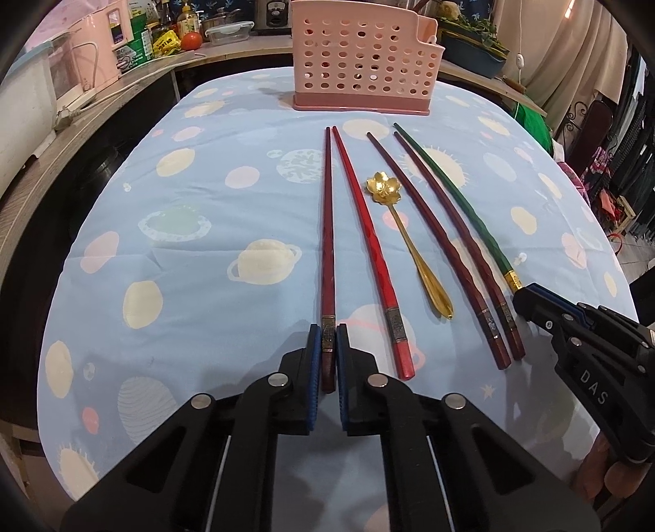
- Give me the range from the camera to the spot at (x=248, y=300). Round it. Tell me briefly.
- The range from the camera to the spot at (x=248, y=300) is 14 cm.
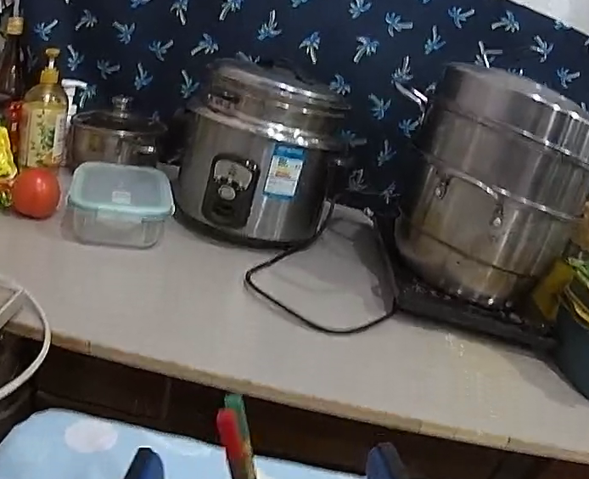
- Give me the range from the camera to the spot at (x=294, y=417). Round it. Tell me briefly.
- The range from the camera to the spot at (x=294, y=417) is 55 cm.
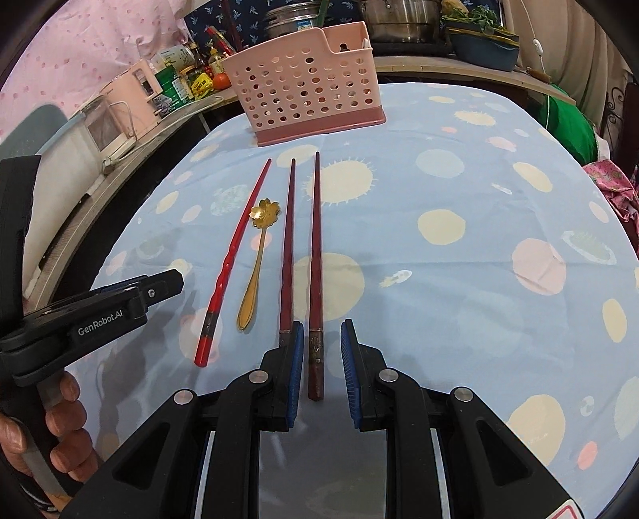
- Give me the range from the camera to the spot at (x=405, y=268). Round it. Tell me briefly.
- The range from the camera to the spot at (x=405, y=268) is 15 cm.
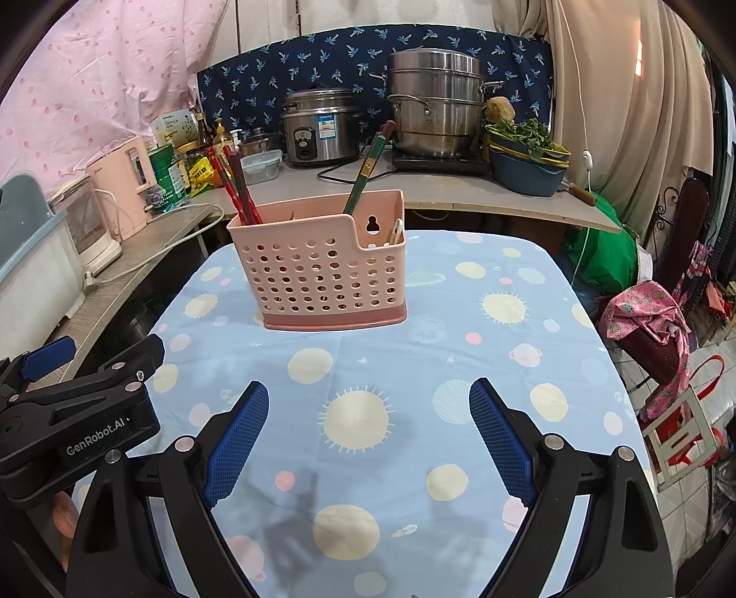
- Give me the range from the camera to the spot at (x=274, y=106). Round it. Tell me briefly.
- The range from the camera to the spot at (x=274, y=106) is 89 cm.
